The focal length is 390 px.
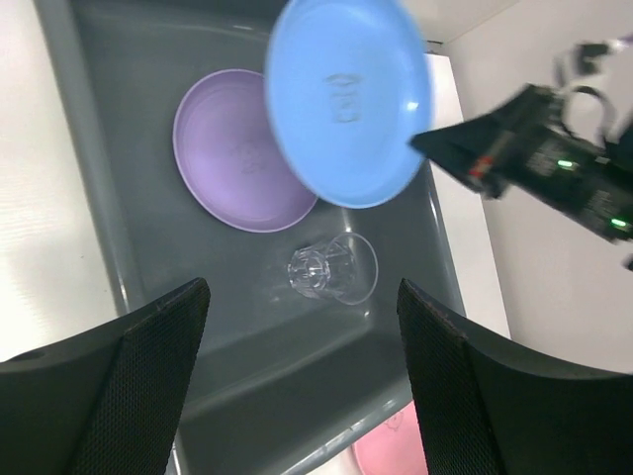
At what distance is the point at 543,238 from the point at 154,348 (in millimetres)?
803

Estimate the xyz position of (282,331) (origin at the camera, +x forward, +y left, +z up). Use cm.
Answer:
(48.8, 4.3, -11.3)

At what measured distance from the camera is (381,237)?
0.53m

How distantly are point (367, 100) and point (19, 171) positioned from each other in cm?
32.9

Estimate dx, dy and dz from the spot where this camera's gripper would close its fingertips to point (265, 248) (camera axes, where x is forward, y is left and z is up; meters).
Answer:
(0.338, 0.058, 0.007)

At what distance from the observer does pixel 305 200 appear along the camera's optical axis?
506 millimetres

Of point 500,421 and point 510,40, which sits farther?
point 510,40

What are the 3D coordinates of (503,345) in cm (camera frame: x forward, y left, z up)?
(8.5, -4.1, -2.3)

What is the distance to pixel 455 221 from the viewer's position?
2.399ft

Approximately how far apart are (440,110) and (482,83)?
0.371ft

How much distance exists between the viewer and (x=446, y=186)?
0.73 metres

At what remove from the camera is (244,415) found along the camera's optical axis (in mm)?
399

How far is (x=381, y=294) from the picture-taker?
0.55 m

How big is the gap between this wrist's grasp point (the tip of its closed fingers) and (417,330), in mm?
49

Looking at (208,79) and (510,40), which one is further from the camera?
(510,40)

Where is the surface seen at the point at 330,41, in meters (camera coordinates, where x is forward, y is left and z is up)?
(0.335, -0.012, 0.173)

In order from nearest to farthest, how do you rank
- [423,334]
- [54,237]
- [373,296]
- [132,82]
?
1. [423,334]
2. [54,237]
3. [132,82]
4. [373,296]

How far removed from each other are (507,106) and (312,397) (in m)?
0.34

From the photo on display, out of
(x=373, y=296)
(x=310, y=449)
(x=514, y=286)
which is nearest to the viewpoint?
(x=310, y=449)

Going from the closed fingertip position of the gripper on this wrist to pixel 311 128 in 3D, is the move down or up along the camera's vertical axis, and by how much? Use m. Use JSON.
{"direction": "up", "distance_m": 0.114}

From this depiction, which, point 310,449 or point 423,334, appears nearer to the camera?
point 423,334

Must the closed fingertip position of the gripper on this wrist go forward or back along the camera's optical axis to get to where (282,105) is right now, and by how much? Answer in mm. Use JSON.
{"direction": "forward", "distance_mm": 159}

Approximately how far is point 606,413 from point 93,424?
3.30 inches

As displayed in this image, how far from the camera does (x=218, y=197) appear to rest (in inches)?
17.48

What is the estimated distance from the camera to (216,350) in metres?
0.43

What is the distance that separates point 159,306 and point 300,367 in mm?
404

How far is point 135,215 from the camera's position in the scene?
0.40m
